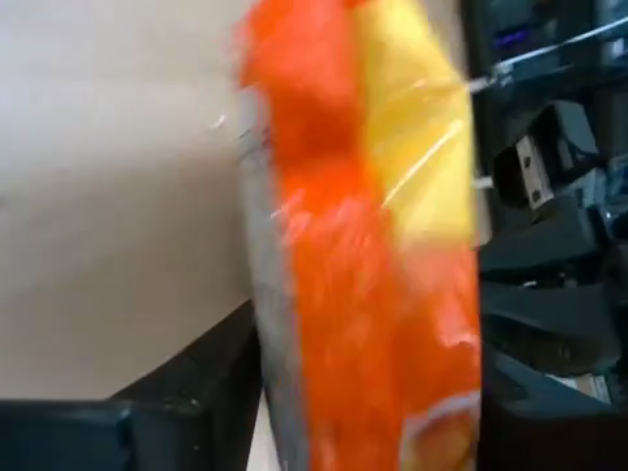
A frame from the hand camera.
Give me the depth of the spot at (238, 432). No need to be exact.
I'd estimate 0.07 meters.
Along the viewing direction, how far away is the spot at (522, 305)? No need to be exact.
Close to 0.18 meters.
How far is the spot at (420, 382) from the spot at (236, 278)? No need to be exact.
I'd say 0.11 meters.
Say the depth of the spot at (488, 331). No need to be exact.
I'd say 0.19 meters.
